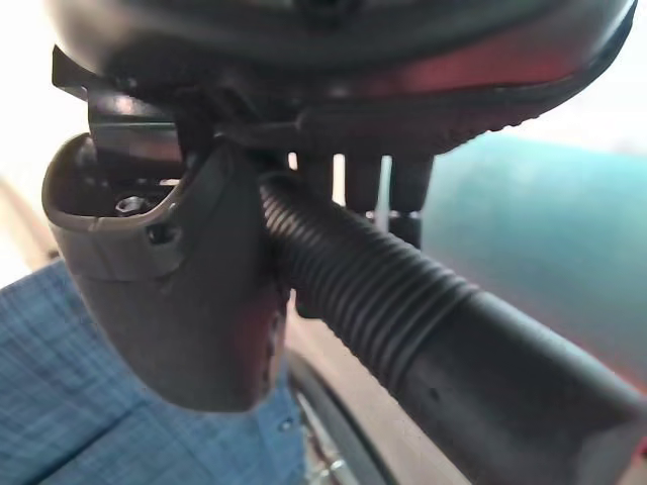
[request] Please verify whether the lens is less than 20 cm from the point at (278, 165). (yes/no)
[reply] Yes.
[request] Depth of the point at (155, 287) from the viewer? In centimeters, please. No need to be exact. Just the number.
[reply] 7
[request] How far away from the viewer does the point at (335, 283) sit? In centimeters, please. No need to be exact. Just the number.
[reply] 7
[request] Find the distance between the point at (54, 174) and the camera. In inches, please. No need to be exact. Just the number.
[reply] 3
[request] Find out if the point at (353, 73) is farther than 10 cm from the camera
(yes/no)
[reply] No.
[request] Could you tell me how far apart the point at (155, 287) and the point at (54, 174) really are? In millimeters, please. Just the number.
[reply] 36
